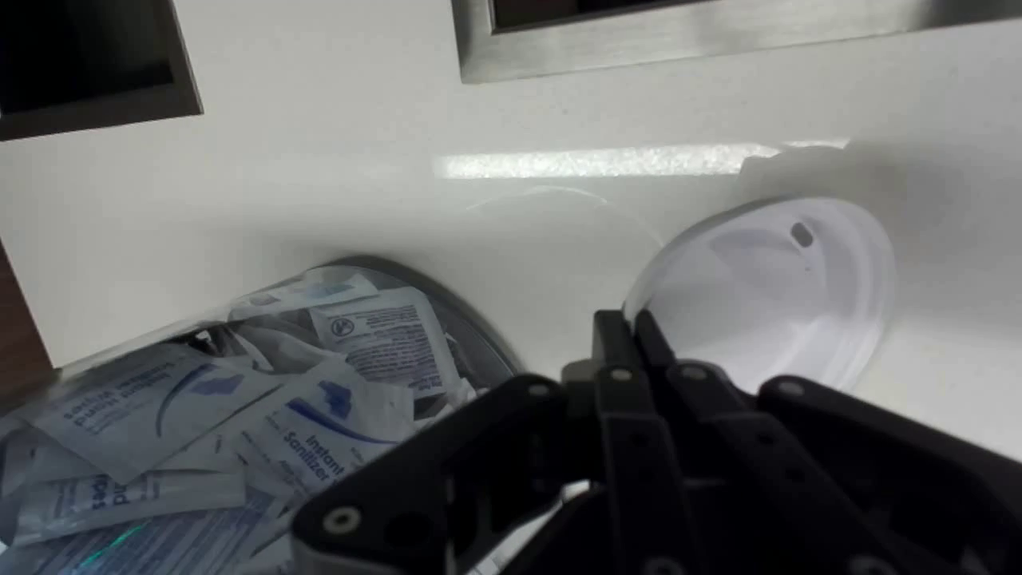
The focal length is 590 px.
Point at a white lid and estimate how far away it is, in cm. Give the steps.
Pixel: (786, 300)
Opposite edges: (626, 298), (893, 291)
Size in pixels = √((893 − 626)² + (298 − 291)²) = 267 px
Actual size ≈ 8.2 cm
Depth = focal length × actual size / size in pixels = 590 × 8.2 / 267 = 18.1 cm
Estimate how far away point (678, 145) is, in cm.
20.2
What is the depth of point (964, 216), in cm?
16.8
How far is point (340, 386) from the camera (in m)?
0.214
